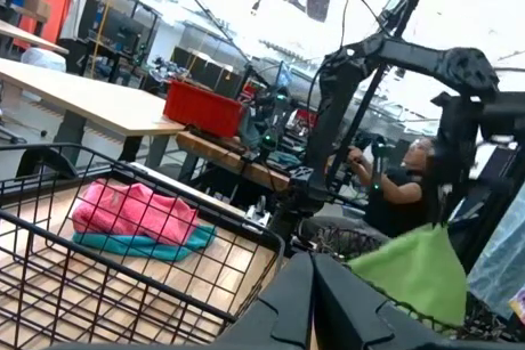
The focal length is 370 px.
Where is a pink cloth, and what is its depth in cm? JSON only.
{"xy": [112, 211], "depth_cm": 52.7}
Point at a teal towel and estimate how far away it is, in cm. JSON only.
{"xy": [132, 245], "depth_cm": 52.2}
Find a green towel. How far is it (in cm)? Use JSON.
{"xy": [401, 258], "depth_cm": 58.4}
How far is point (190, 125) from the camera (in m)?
2.123
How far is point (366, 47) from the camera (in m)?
0.678
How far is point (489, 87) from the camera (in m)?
0.521
